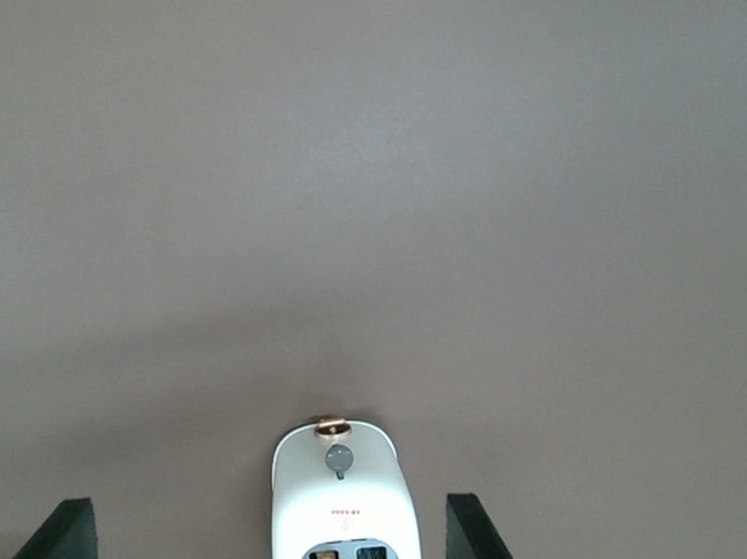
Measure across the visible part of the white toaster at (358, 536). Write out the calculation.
Real size ≈ 12.8 cm
Edges: (272, 536), (417, 536)
Size in pixels = 417 - 272 = 145 px
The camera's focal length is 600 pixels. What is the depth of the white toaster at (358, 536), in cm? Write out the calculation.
Depth = focal length × real size / size in pixels = 600 × 12.8 / 145 = 53.0 cm
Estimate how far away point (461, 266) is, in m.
0.636
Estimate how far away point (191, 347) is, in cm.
64.9
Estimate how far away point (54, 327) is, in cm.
64.6
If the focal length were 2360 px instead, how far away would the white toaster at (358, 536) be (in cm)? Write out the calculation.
Depth = focal length × real size / size in pixels = 2360 × 12.8 / 145 = 208.3 cm
